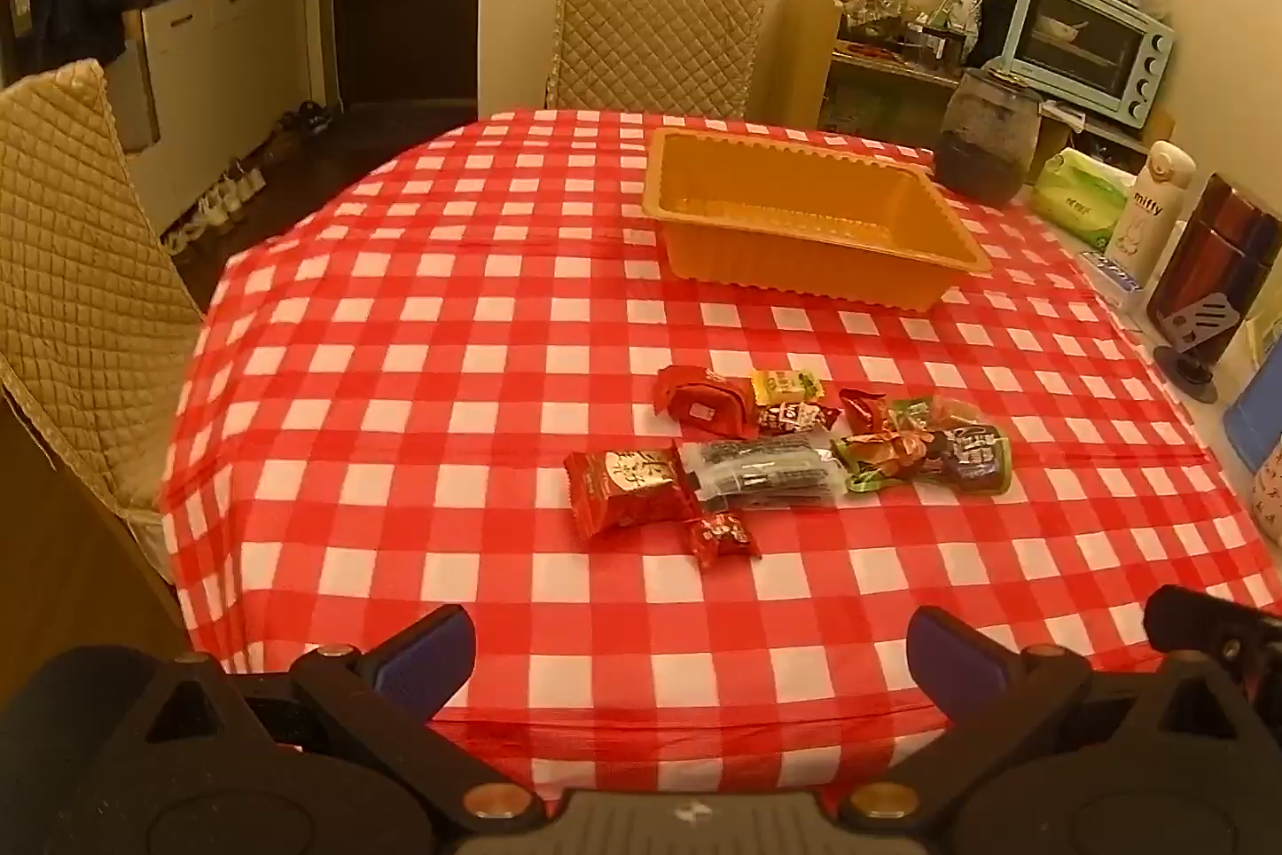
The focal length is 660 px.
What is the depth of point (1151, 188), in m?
0.582
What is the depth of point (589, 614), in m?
0.302
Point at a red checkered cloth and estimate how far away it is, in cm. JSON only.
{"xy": [401, 367], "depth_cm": 40.3}
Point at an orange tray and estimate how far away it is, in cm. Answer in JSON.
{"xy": [820, 207], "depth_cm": 61.8}
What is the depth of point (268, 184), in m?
2.128
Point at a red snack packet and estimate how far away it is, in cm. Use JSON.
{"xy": [618, 487], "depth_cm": 32.0}
